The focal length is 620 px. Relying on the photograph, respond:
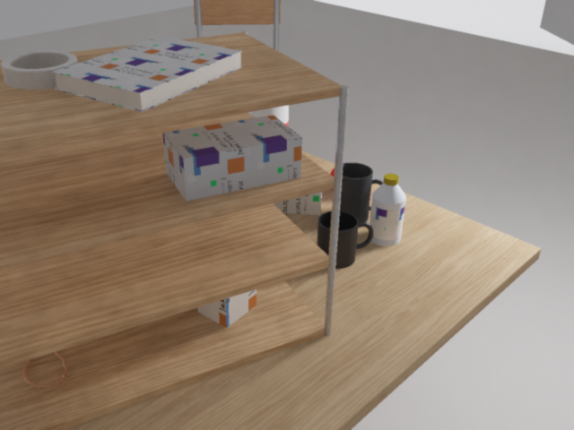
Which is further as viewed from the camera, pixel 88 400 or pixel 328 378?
pixel 328 378

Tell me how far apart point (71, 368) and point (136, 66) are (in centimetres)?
47.2

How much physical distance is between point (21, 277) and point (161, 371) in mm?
252

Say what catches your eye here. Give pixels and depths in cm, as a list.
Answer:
- bottle (387, 211): 125.1 cm
- book (147, 73): 79.3 cm
- mug (357, 190): 131.6 cm

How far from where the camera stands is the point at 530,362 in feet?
6.742

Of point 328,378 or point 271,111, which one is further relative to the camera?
point 271,111

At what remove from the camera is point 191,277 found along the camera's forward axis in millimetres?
929

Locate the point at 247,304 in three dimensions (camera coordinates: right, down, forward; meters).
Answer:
(-0.069, 0.153, 1.070)

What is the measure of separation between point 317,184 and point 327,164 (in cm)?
74.2

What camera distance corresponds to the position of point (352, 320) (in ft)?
3.565

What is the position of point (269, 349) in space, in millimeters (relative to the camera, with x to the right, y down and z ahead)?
(-28, 217, 1002)

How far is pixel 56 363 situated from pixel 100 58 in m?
0.470

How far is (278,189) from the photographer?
877 mm

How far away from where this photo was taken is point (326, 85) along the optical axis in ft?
2.751

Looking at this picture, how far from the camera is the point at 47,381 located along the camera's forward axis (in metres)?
0.932

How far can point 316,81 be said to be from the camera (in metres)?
0.854

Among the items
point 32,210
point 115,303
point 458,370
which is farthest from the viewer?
point 458,370

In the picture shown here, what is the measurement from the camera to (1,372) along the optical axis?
0.946m
